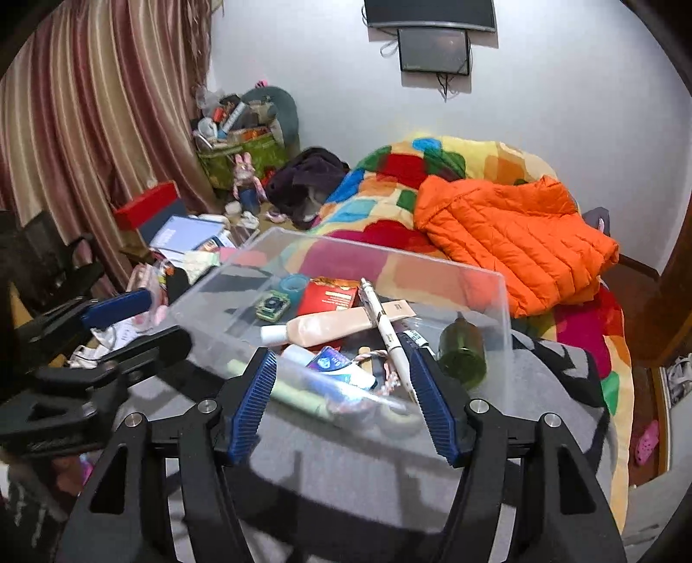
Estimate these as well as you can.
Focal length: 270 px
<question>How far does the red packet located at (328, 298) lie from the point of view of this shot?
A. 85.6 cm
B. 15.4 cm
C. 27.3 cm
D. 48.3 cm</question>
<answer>C</answer>
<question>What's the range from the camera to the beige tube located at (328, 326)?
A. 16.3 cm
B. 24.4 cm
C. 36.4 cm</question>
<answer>B</answer>
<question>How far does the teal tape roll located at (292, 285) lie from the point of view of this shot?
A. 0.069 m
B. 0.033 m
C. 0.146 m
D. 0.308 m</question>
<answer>D</answer>
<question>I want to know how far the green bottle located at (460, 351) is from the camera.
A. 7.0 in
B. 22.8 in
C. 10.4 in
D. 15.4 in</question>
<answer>A</answer>
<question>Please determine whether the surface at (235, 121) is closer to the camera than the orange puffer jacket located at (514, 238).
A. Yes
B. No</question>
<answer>B</answer>
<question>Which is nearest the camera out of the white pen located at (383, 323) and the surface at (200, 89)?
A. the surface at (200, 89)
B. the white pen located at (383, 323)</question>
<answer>B</answer>
